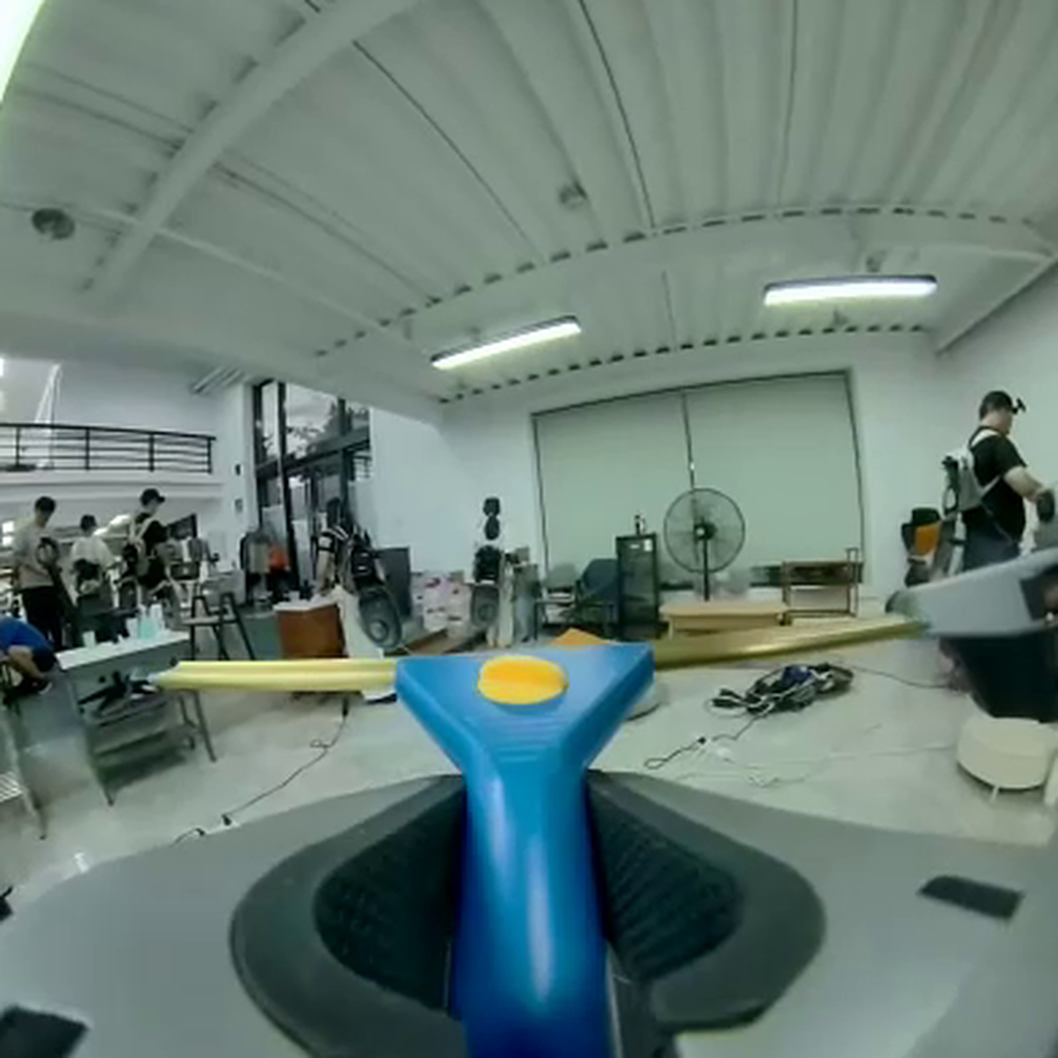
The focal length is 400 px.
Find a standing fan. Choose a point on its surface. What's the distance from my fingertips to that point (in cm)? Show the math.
Where the fingertips would meet: pixel (549, 770), depth ≈ 11.0 cm
Standing fan: pixel (703, 535), depth ≈ 368.9 cm
Forward = object depth - fingertip depth = 368.9 - 11.0 = 357.9 cm
Right of the fingertips ≈ 173.5 cm
Down from the fingertips ≈ -51.4 cm
Straight-line distance = √(forward² + right² + down²) = √(357.9² + 173.5² + (-51.4)²) = 401.0 cm
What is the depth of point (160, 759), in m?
1.904
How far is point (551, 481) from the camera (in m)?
4.717
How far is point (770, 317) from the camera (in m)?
2.960
